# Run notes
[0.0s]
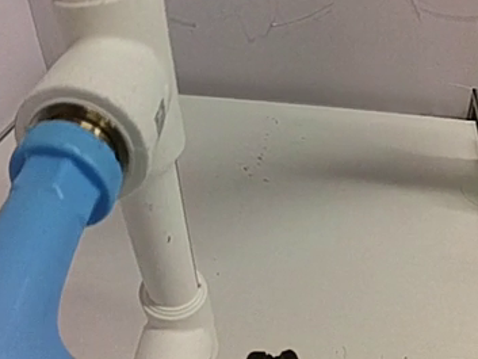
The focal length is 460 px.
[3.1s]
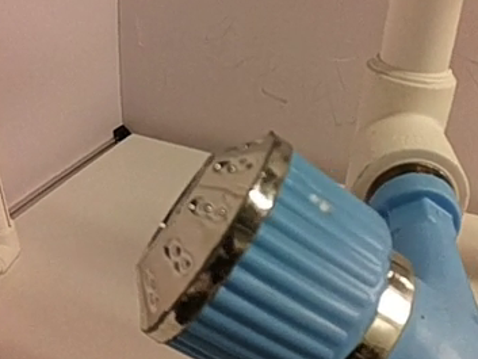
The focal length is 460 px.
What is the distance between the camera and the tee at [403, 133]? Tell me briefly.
Roughly 0.139 m from the viewpoint.
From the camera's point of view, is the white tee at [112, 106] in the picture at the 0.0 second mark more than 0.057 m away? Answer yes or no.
yes
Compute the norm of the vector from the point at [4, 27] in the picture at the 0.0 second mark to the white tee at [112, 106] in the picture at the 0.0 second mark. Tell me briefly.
Roughly 0.726 m.
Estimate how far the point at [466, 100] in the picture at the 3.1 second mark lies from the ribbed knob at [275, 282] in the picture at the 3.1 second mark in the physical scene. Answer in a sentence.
I get 0.637 m.
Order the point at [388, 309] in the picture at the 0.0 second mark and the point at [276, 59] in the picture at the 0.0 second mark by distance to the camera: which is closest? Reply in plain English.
The point at [388, 309] in the picture at the 0.0 second mark, I think.
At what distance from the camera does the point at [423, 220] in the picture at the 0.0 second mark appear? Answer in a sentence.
The point at [423, 220] in the picture at the 0.0 second mark sits about 0.472 m away.
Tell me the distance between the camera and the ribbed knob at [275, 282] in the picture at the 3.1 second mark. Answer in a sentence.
I'd say 0.069 m.
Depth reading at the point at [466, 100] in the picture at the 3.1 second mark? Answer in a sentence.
It's roughly 0.604 m from the lens.
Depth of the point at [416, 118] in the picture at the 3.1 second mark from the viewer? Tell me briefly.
About 0.145 m from the camera.
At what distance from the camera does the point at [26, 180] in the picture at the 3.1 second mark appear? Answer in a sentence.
The point at [26, 180] in the picture at the 3.1 second mark sits about 0.671 m away.
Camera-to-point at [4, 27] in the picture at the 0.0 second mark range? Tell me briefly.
Depth: 0.686 m.
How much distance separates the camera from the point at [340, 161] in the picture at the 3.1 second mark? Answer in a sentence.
It's about 0.727 m away.
